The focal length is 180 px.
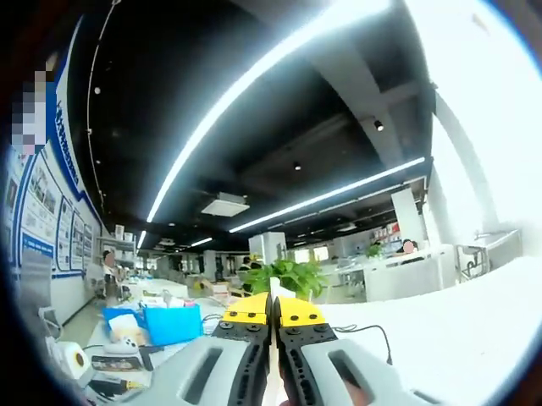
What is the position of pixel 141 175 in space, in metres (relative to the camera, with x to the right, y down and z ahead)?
(-2.802, -0.661, 2.717)

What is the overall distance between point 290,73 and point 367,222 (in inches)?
187.88

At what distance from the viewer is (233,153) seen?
108.73 inches

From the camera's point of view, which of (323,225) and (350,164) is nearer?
(350,164)

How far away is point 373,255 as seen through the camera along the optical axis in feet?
11.332

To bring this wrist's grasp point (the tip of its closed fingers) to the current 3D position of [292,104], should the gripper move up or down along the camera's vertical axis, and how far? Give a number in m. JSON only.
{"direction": "up", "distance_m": 1.393}

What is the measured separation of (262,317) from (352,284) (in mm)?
4396

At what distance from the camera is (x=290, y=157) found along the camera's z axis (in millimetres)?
3014

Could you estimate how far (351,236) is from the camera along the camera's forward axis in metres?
5.173

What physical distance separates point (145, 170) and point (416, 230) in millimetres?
6550

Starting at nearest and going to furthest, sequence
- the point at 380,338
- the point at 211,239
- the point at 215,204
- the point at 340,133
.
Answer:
1. the point at 380,338
2. the point at 340,133
3. the point at 215,204
4. the point at 211,239

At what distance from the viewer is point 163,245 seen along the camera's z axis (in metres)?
5.224

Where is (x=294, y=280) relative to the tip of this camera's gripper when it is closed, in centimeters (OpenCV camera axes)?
(3.9, 23.5, 55.6)

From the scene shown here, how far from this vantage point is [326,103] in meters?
2.029

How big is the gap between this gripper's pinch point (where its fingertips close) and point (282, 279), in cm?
61.5

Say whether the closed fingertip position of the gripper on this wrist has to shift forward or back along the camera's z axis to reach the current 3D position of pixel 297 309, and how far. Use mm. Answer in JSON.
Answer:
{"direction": "back", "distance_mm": 49}

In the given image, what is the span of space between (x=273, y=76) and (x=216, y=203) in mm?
3031

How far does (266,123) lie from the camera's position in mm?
2295

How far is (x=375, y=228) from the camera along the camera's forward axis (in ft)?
16.132

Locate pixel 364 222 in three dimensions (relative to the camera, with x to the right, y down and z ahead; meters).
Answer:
(2.566, 0.417, 5.152)

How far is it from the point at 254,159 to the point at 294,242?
10.867 ft

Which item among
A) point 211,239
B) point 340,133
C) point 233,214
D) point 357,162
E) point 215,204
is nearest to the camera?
point 340,133

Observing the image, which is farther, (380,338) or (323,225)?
(323,225)

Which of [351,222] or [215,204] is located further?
[351,222]

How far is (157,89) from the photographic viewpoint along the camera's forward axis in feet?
4.554

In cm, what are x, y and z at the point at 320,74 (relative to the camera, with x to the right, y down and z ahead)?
(43.3, -150.9, 155.9)

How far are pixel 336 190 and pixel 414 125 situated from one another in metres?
2.285
